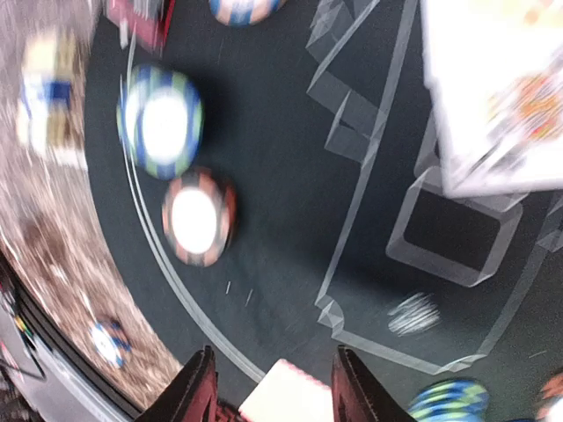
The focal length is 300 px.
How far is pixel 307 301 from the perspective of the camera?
141mm

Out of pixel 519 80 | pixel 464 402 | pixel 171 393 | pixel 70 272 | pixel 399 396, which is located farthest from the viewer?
pixel 70 272

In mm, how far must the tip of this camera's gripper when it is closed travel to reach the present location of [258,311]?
60

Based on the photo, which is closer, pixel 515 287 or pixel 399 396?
pixel 515 287

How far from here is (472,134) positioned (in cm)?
10.0

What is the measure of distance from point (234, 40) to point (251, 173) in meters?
0.067

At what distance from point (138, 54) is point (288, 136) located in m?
0.110

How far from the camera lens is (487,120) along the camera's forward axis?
0.097m

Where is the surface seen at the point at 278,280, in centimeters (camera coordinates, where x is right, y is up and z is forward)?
(0.2, -3.4, 14.5)

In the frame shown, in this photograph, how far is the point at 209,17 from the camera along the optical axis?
0.433 feet

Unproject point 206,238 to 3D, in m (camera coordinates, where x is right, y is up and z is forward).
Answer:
(-0.033, -0.013, 0.144)

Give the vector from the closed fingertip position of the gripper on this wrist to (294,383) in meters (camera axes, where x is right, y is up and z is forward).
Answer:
(0.012, -0.047, 0.060)

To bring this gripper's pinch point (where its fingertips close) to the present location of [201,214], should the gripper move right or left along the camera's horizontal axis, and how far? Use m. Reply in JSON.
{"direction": "left", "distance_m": 0.035}

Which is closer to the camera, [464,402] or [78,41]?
[464,402]

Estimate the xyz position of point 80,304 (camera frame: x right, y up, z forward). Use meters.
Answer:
(-0.178, -0.086, 0.230)

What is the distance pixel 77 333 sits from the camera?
24.7cm

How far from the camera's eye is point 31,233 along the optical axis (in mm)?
251

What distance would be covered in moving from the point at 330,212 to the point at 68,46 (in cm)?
22.2

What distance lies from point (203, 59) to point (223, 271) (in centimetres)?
11.1

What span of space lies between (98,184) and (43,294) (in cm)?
19.8

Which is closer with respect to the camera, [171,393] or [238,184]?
[171,393]

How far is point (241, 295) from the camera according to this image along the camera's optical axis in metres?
0.155

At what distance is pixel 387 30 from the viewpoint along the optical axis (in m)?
0.104

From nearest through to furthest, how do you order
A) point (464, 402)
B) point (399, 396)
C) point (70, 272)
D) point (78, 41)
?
1. point (464, 402)
2. point (399, 396)
3. point (78, 41)
4. point (70, 272)

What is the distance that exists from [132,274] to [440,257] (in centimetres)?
18.2

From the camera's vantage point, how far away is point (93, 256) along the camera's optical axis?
0.672ft

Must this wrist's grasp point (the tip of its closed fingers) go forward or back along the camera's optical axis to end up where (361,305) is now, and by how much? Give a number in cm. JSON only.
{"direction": "forward", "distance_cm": 3.7}
